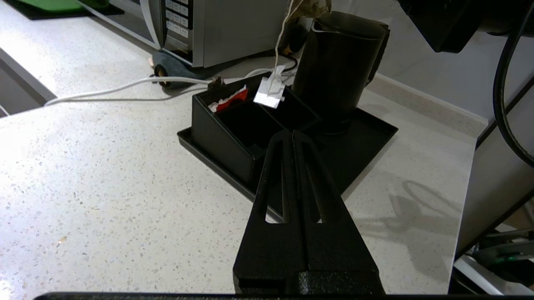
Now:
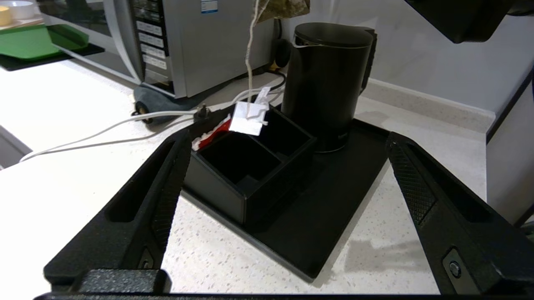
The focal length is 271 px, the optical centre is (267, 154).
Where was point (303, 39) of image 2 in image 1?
[321, 25]
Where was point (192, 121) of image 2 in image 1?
[206, 90]
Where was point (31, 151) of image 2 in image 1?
[55, 96]
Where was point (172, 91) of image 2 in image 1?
[191, 59]
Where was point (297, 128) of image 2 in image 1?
[305, 107]
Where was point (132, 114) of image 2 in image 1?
[150, 76]
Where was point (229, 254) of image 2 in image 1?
[232, 208]
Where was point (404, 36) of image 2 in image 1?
[415, 37]
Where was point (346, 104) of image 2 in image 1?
[352, 93]
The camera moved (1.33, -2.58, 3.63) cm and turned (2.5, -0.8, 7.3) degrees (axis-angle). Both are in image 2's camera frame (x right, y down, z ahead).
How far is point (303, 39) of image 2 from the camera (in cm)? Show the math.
Match in image 1: (321, 25)
Lens distortion: small
With the camera's turn undone = (321, 25) rotated by (-2.5, 0.8, -7.3) degrees = (308, 33)
Disparity in y = 33 - 39 = -6 px, too small to triangulate
Depth by eye ≈ 38.6 cm
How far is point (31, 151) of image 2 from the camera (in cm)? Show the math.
Match in image 1: (55, 96)
Lens distortion: small
With the camera's turn undone = (55, 96) rotated by (-2.5, 0.8, -7.3) degrees = (58, 135)
Disparity in x = 58 - 31 = 27 px
Pixels from centre = 58 - 267 = -209 px
Depth = (focal length * move right - pixels from centre * move ahead) / disparity = (271 * 1.33 - (-209) * 3.63) / 27 = (360.43 - (-758.67)) / 27 = 1119.1 / 27 = 41.4 cm
